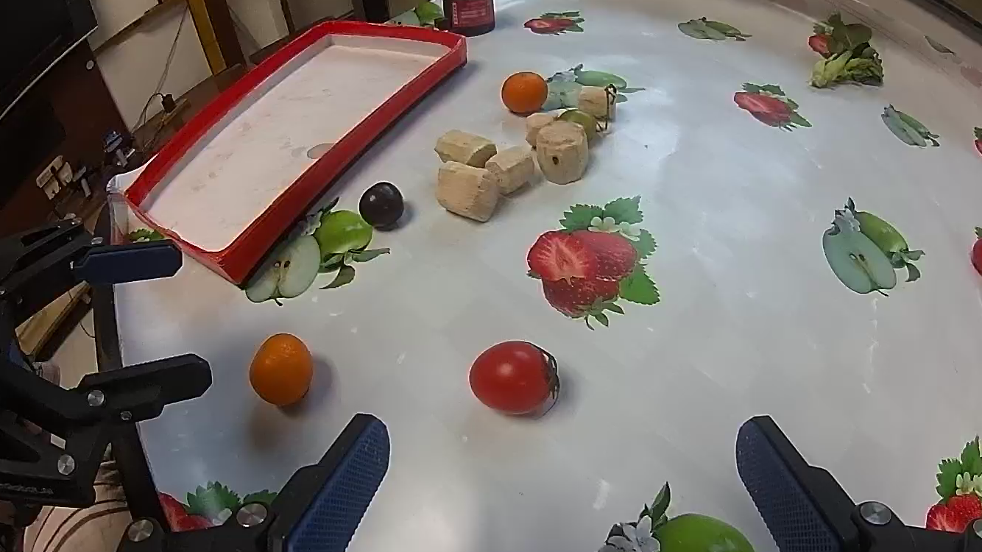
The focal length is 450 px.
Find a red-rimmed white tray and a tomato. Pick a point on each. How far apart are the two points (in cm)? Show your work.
Red-rimmed white tray: at (268, 146), depth ≈ 31.8 cm
Tomato: at (513, 375), depth ≈ 18.0 cm
Gap in the image plane ≈ 28.3 cm
Depth gap = 31.8 − 18.0 = 13.8 cm
Total distance = √(gap in the image plane² + depth gap²) = √(28.3² + 13.8²) = 31.5 cm
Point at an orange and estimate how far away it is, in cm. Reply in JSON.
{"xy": [280, 369], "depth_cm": 17.8}
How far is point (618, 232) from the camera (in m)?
0.262
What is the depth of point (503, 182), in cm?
27.1
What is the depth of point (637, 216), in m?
0.270
